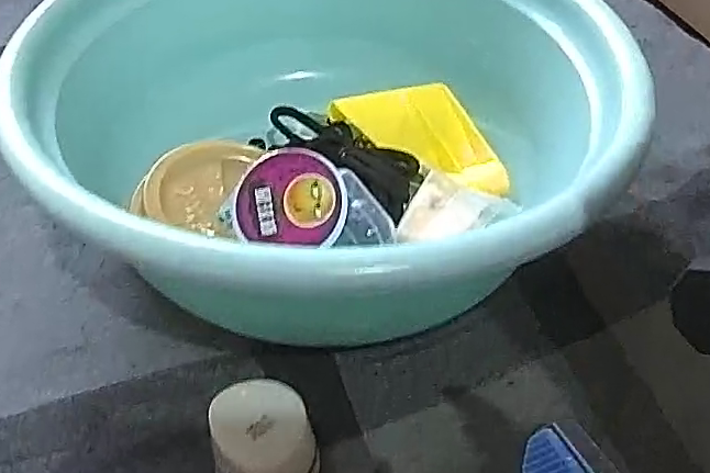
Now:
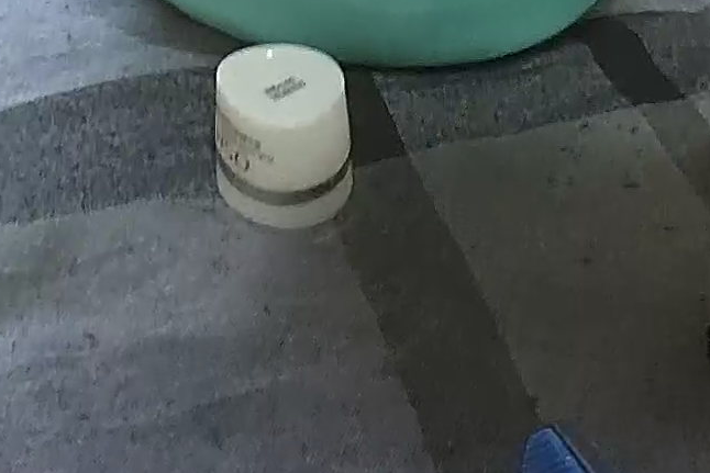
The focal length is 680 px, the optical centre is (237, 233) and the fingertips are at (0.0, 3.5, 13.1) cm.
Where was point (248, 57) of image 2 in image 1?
[231, 396]
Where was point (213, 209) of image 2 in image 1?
out of view
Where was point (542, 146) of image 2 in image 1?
[474, 410]
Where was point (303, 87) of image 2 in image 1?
[275, 425]
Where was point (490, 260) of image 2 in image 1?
out of view
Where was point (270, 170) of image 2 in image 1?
out of view
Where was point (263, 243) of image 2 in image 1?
out of view
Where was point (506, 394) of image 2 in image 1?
out of view
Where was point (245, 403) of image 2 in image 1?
out of view
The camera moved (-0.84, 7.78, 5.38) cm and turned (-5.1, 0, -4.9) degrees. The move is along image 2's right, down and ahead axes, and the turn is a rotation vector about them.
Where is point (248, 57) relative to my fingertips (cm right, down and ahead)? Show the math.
In image 1: (231, 396)
Lens distortion: small
Without the rotation = (231, 396) rotated by (5.1, 0, 4.9) degrees = (220, 332)
Disparity in y = 332 - 57 = 275 px
Pixels from centre = 332 - 233 = 99 px
Depth = (focal length * move down - pixels from centre * move ahead) / disparity = (680 * 7.78 - 99 * 5.38) / 275 = (5290.4 - 532.62) / 275 = 4757.78 / 275 = 17.3 cm
Right of the camera = (x - centre x) * depth / focal length = (248 - 237) * 17.3 / 680 = 0.3 cm
Down from the camera = (y - centre y) * depth / focal length = (57 - 233) * 17.3 / 680 = -4.5 cm
From the fingertips = (right, down, depth) - fingertips = (0.3, -4.5, 17.3) - (0.0, 3.5, 13.1) = (0.3, -8.0, 4.2) cm
If I closed now, would that point be between the fingertips? no
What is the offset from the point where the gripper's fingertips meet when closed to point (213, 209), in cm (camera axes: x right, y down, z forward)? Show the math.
In image 1: out of view, so can't triangulate
Depth by eye ~ 17.6 cm
Right of the camera = (x - centre x) * depth / focal length = (213 - 237) * 17.6 / 680 = -0.6 cm
Down from the camera = (y - centre y) * depth / focal length = (209 - 233) * 17.6 / 680 = -0.6 cm
From the fingertips = (right, down, depth) - fingertips = (-0.6, -0.6, 17.6) - (0.0, 3.5, 13.1) = (-0.6, -4.1, 4.5) cm
If I closed now, would that point be between the fingertips? no
